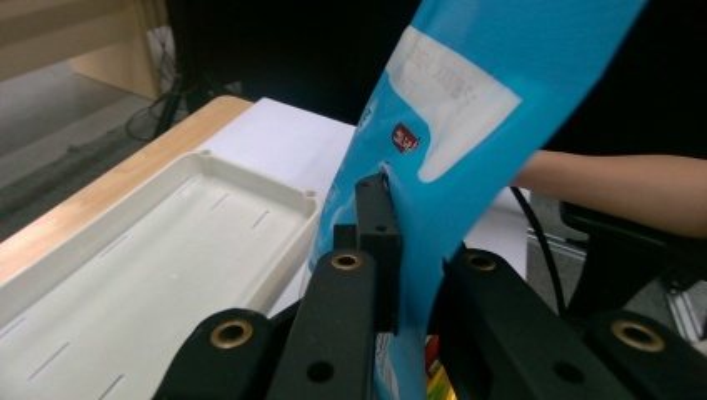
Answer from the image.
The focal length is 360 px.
Estimate how far point (677, 319) lies from point (70, 180) in the physical scene. [cm] -> about 233.0 centimeters
Which one's further back, point (209, 299) or point (70, 180)? -> point (70, 180)
What distance is point (250, 147) from the camera at? [cm] -> about 57.4 centimeters
Estimate the distance from the camera to point (502, 152). [cm] -> about 6.6 centimeters
Depth of point (94, 274) from the viewer? [cm] -> about 38.0 centimeters
